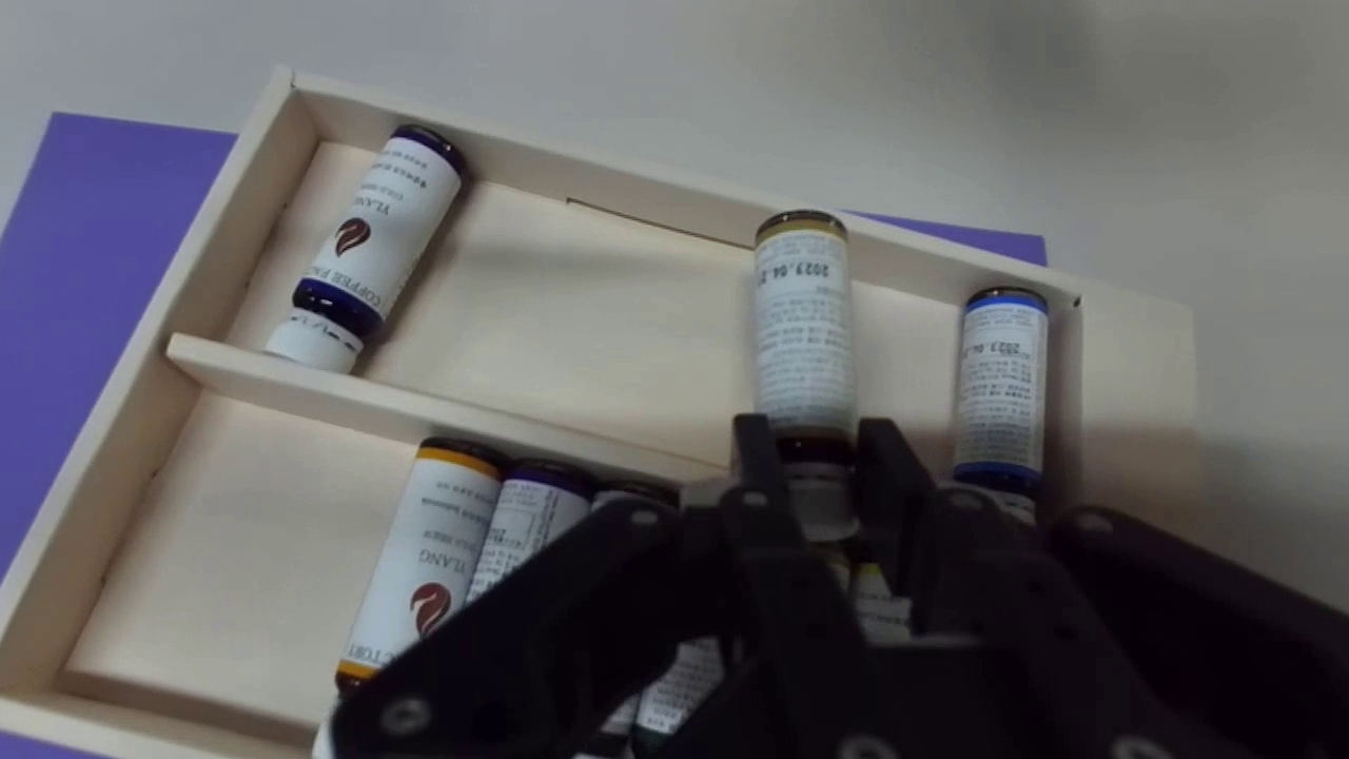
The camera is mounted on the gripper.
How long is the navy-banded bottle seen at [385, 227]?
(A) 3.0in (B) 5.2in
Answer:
(A) 3.0in
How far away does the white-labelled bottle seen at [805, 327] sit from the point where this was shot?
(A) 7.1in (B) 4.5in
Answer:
(A) 7.1in
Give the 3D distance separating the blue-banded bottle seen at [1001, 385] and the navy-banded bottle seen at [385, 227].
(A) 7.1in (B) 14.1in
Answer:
(A) 7.1in
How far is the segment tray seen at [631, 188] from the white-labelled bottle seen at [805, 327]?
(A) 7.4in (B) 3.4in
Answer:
(B) 3.4in
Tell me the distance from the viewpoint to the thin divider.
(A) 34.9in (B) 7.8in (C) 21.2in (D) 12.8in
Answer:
(B) 7.8in
